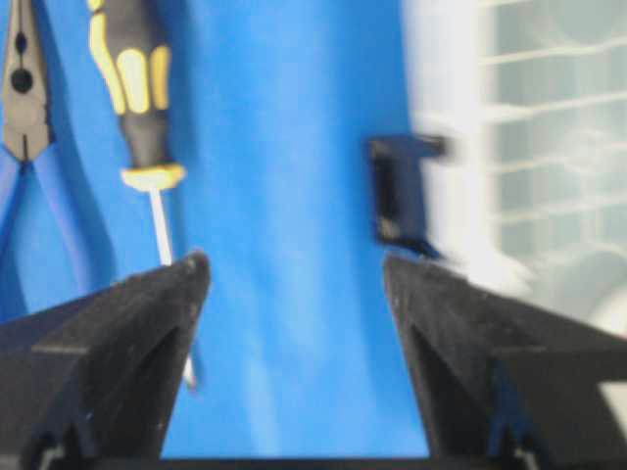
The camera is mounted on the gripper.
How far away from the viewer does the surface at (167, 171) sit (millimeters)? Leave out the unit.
240
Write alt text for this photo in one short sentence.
Two dark gripper fingers above a blue surface with pliers, a screwdriver and a pale slatted container.
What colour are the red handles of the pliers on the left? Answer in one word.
Blue
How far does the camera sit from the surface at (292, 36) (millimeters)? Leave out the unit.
257
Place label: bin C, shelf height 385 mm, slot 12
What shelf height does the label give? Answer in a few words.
385 mm
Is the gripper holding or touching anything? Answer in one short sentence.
No, the gripper's fingers are open with nothing between them but the blue surface below.
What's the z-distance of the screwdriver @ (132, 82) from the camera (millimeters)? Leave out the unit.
226
